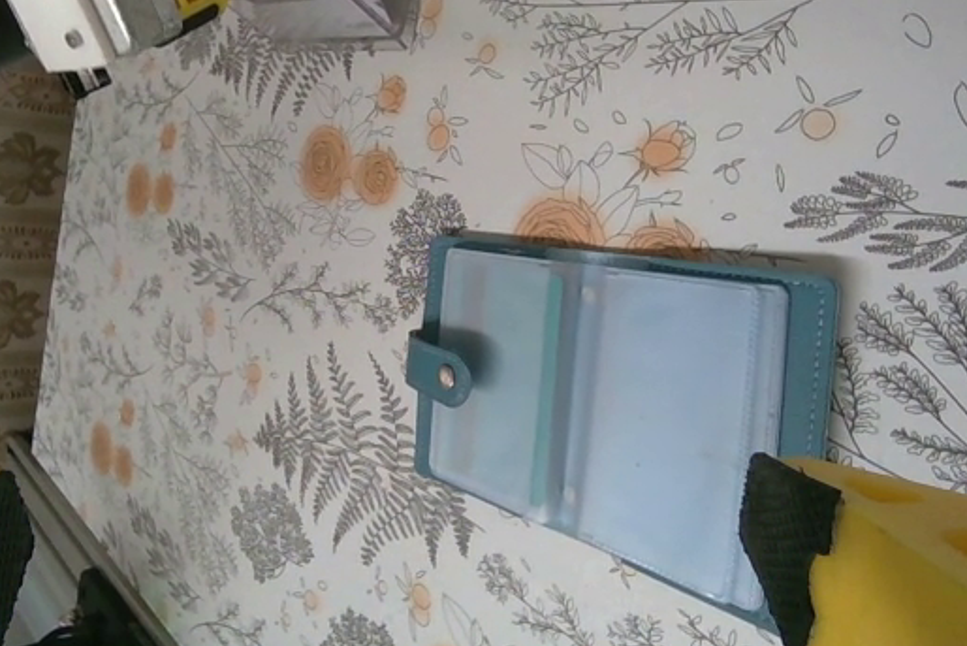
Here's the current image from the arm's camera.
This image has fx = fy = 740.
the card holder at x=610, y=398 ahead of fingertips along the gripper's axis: 13.0cm
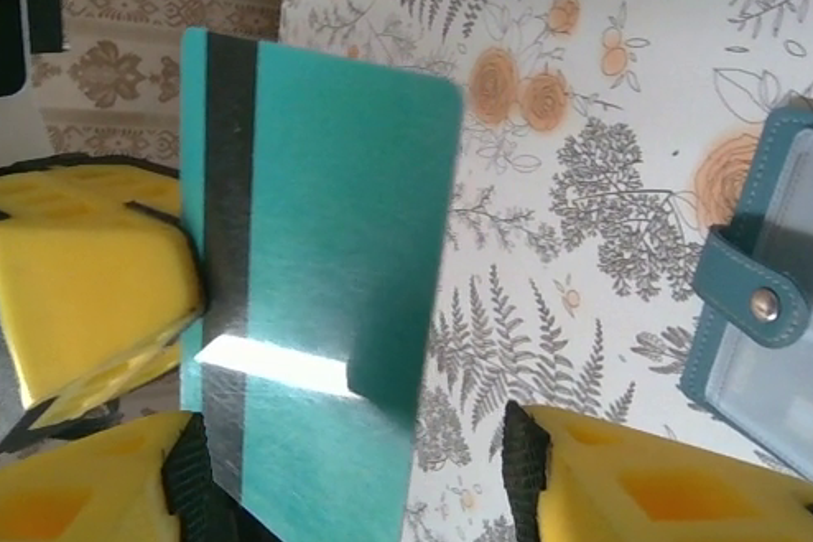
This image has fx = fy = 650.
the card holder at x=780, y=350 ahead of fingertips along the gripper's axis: 8.4cm
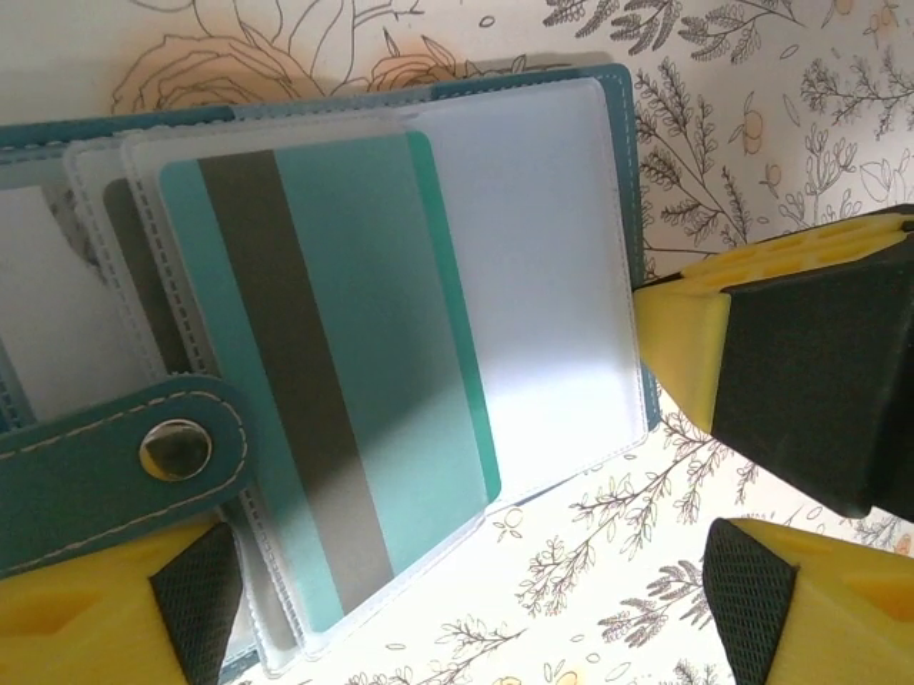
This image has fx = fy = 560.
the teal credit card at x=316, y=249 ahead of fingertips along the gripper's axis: 2.4cm
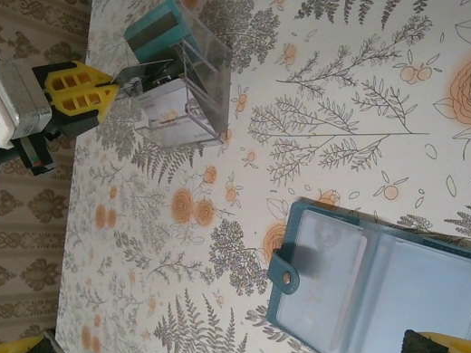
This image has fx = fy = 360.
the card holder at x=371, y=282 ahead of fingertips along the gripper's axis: 12.0cm
